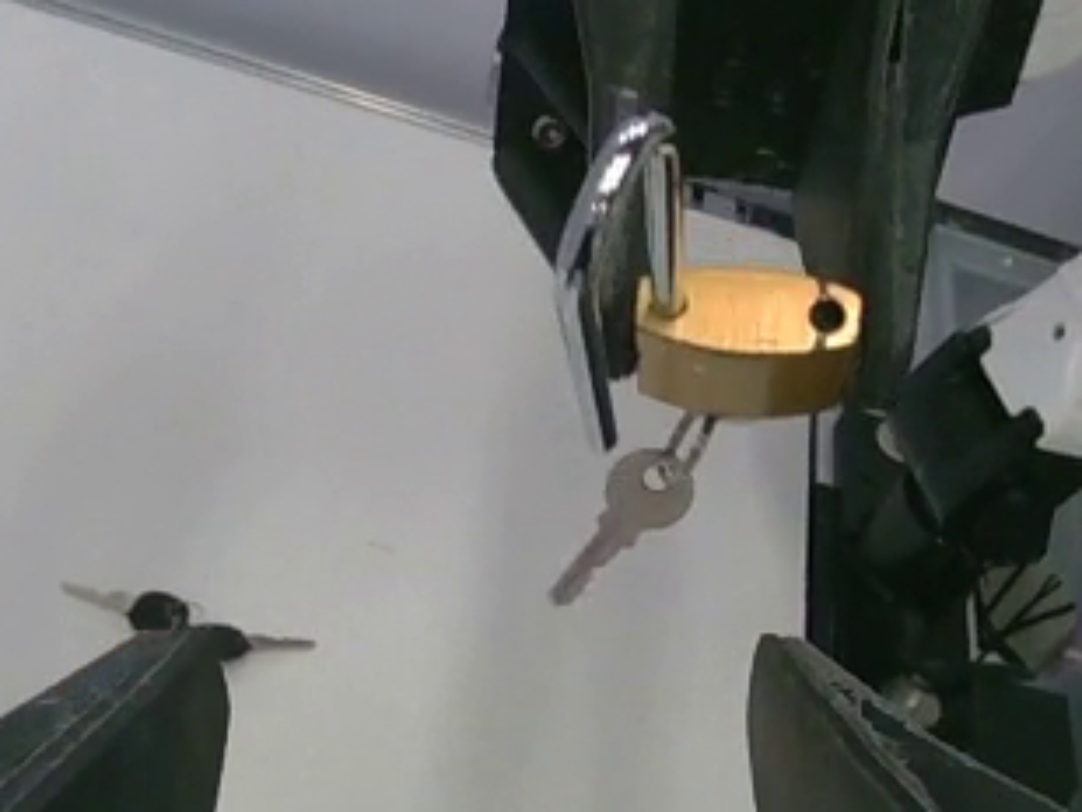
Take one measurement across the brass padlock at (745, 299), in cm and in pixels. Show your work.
Real size ~ 3.0 cm
Opposite edges: (639, 287), (858, 312)
Size in pixels = sqrt((858 - 639)**2 + (312 - 287)**2) = 220 px
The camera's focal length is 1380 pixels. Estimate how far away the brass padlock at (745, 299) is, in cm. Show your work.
Depth = focal length * real size / size in pixels = 1380 * 3.0 / 220 = 18.8 cm
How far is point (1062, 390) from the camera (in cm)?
55.6
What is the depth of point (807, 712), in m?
0.12
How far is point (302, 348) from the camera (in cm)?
69.3
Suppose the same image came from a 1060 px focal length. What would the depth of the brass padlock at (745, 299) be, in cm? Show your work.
Depth = focal length * real size / size in pixels = 1060 * 3.0 / 220 = 14.5 cm
